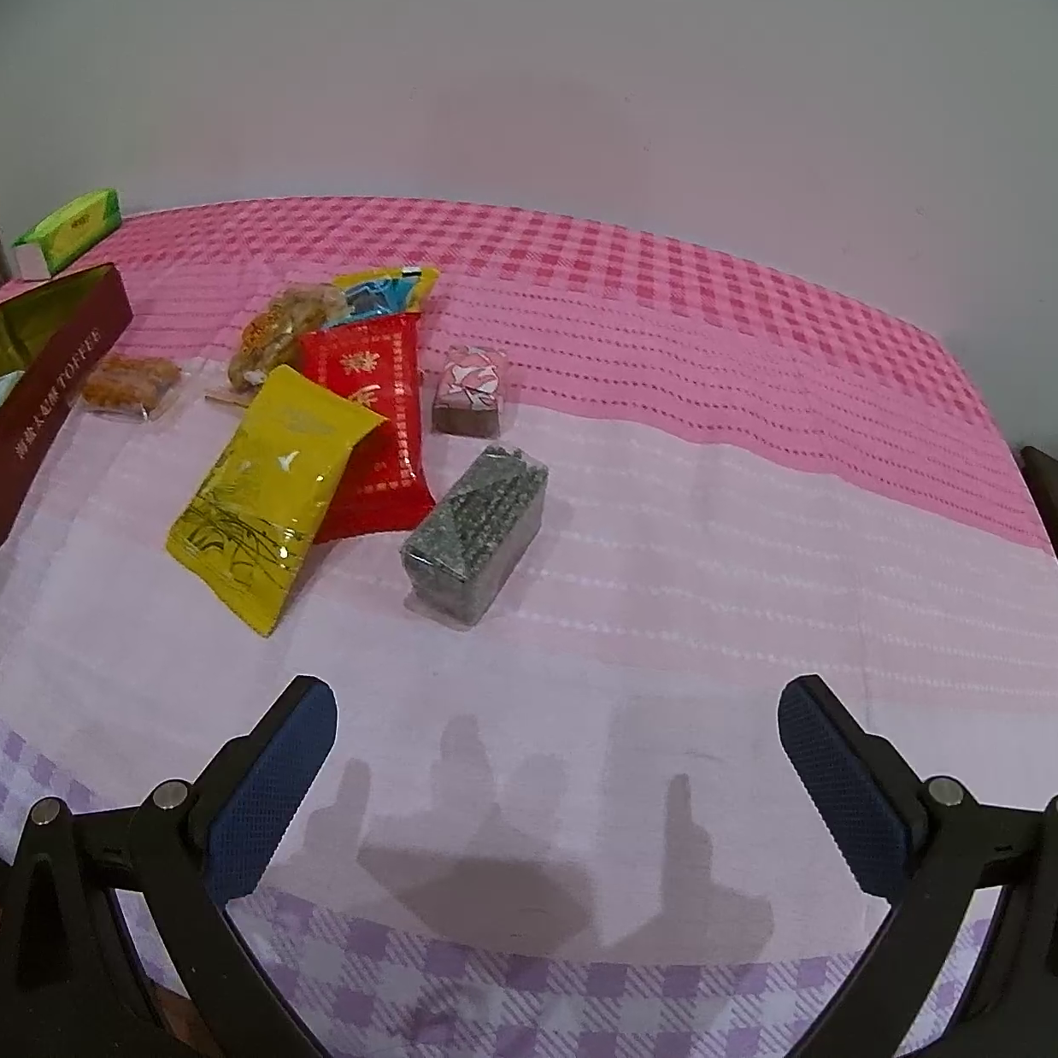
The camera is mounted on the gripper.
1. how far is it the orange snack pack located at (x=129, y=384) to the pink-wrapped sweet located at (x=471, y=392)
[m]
Roughly 0.211 m
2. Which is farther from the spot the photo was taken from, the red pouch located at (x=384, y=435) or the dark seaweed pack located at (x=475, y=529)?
The red pouch
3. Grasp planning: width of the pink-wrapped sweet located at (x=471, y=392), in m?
Roughly 0.032 m
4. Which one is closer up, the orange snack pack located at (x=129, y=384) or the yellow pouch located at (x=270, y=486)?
The yellow pouch
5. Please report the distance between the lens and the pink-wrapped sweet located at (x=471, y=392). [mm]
Roughly 239 mm
